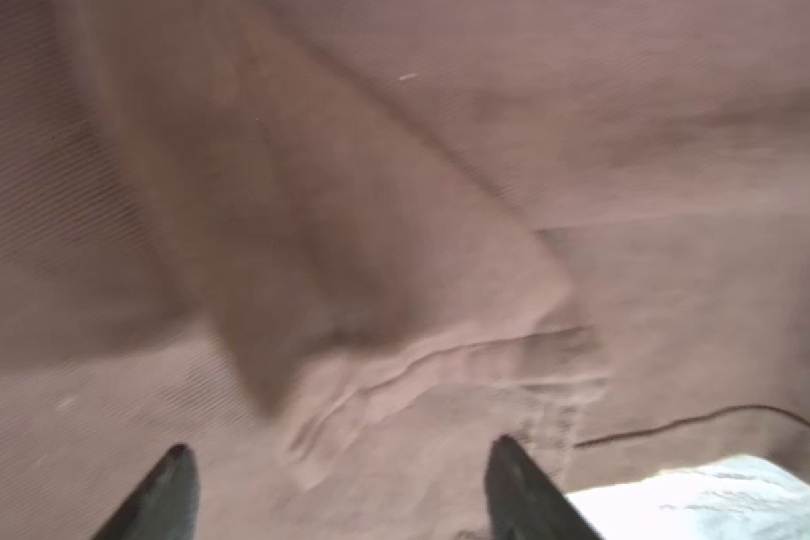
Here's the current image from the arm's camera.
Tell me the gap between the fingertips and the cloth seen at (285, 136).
About 7.2 centimetres.
